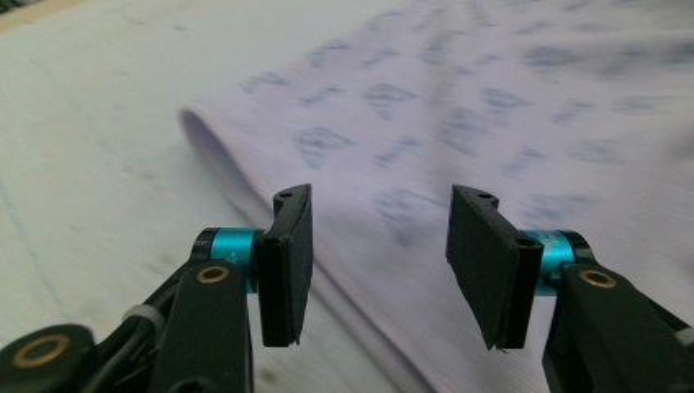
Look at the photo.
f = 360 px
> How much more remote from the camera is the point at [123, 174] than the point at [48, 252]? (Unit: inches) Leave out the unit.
1
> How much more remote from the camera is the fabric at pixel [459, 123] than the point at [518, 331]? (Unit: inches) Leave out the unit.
5
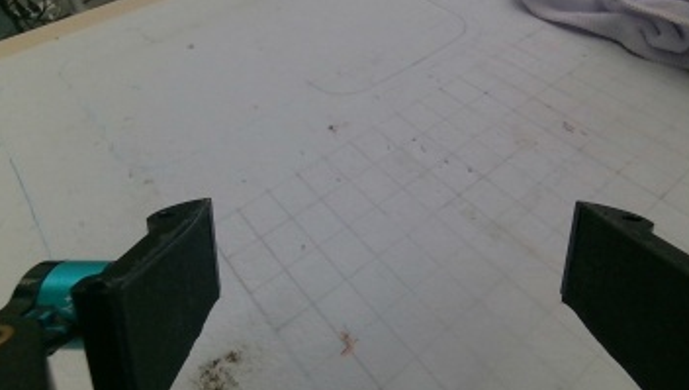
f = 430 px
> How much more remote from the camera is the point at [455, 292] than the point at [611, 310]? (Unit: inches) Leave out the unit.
4
